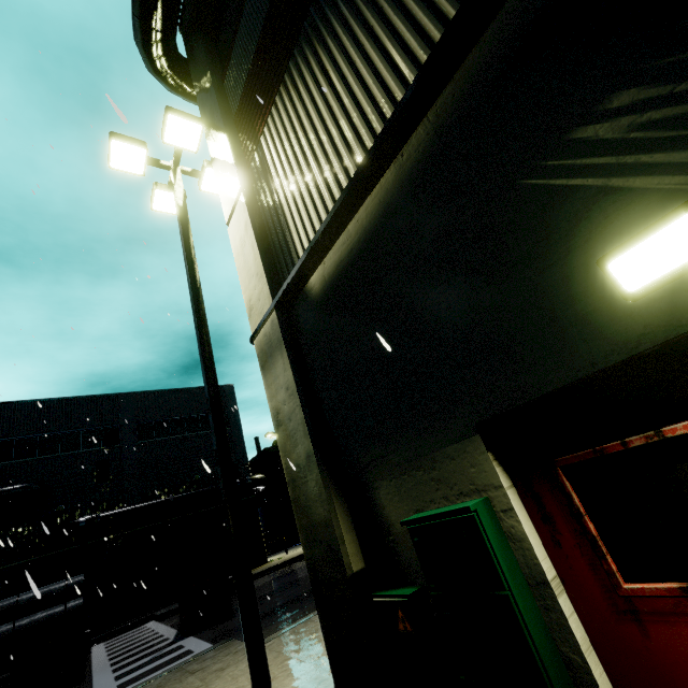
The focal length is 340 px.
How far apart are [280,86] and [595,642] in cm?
696

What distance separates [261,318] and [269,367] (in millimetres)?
772

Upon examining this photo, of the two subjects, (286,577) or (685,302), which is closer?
(685,302)

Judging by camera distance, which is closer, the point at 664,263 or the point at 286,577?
the point at 664,263

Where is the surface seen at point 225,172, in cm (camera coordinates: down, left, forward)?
(-328, 227, 659)

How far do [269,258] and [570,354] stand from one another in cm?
432

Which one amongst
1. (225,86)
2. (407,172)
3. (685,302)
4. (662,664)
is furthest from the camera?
(225,86)

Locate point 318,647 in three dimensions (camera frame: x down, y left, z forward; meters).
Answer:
(5.65, 0.47, 6.39)

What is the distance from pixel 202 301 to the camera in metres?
6.18

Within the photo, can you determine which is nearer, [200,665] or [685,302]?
[685,302]

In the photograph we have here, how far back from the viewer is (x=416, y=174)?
3.07 m

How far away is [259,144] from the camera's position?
581 centimetres

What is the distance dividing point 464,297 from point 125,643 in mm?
21732

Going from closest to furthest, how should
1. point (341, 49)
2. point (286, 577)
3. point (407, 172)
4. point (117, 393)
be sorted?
point (407, 172), point (341, 49), point (286, 577), point (117, 393)

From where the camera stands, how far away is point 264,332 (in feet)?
17.0

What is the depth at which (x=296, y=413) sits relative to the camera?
4.43 m

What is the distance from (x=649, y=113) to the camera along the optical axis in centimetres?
180

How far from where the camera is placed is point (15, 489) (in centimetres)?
2045

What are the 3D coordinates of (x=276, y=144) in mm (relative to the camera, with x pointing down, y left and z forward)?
(-3066, 1033, 5289)

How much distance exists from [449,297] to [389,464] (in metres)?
1.72

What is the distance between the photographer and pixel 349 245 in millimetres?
3852

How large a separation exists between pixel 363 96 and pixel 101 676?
1727cm

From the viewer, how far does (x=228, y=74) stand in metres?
7.03
